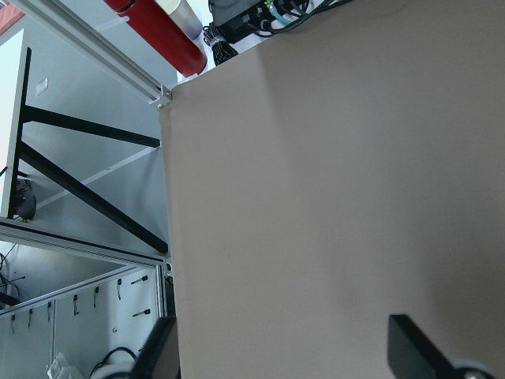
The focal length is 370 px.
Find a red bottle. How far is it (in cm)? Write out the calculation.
Location: (150, 20)
Endpoints: (147, 41), (170, 18)
Span in the image = √((170 − 147)² + (41 − 18)²) = 33 px
True span ≈ 5.8 cm
Depth = focal length × true span ÷ span in the image = 370 × 5.8 ÷ 33 = 65.0 cm
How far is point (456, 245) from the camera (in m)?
0.391
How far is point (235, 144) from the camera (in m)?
0.581
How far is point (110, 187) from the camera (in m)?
2.011
